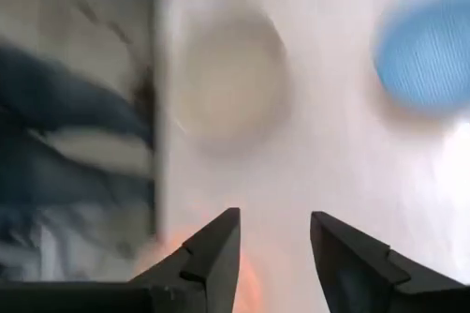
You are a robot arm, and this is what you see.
(1) Which vertical adjustment, up or down in the camera picture, aims the jaws straight at the blue bowl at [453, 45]?
[A] up
[B] down
Solution: [A]
(2) What's the along-axis gap between the gripper tips and the blue bowl?
[A] 9.8cm
[B] 46.0cm
[C] 99.9cm
[D] 21.2cm
Solution: [D]
(3) Which way should I jog the tool to line it up with the blue bowl, left or right?
[A] right
[B] left
Solution: [A]
